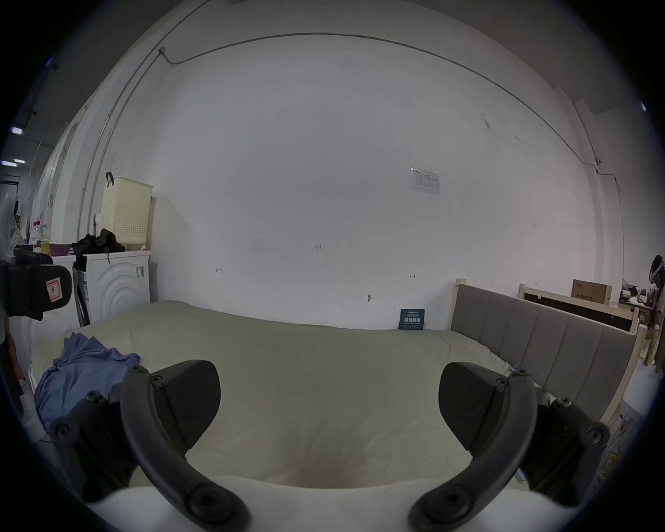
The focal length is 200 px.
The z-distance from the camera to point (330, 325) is 1.198 m.
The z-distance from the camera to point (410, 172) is 1.145 m.
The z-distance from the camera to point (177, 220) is 1.127 m.
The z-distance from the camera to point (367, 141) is 1.121 m.
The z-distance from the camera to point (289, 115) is 1.089 m.
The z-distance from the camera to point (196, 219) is 1.132 m.
